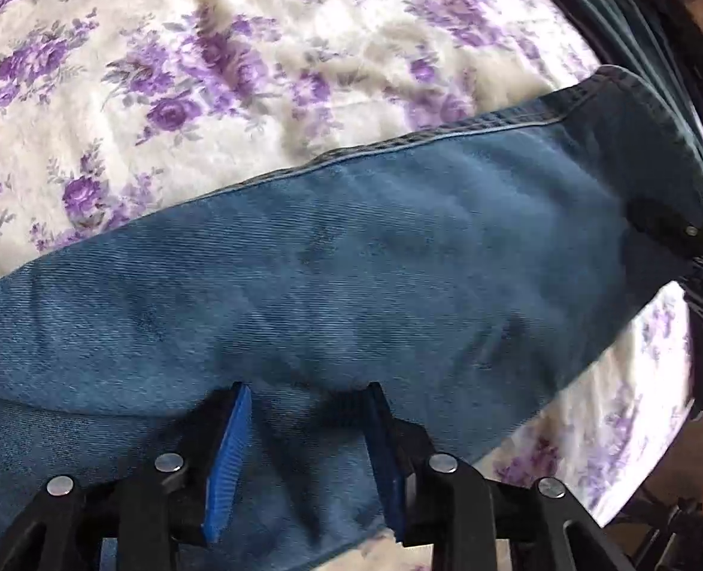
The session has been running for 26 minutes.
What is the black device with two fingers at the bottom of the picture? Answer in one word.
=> Gripper
Estimate the camera's range to the point @ (x=202, y=31).
=> 131 mm.
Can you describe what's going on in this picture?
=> A piece of blue denim clothing, which looks like a trouser leg, lies across a pale cloth printed with purple flowers. Two black gripper fingers with blue pads reach in from the bottom, and another dark gripper-like part is at the garment's end on the right.
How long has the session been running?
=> The session has been running for 26 minutes.
Please report the distance between the lens and point (x=264, y=419).
=> 114 mm.
What's the depth of point (x=160, y=322) in this frame?
=> 105 mm.
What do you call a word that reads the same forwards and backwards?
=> A word that reads the same both ways is called a palindrome.
Point (x=278, y=546) or point (x=524, y=416): which one is farther away from the camera?
=> Point (x=524, y=416).
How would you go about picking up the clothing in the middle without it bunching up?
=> Pinch two edges and lift gently.
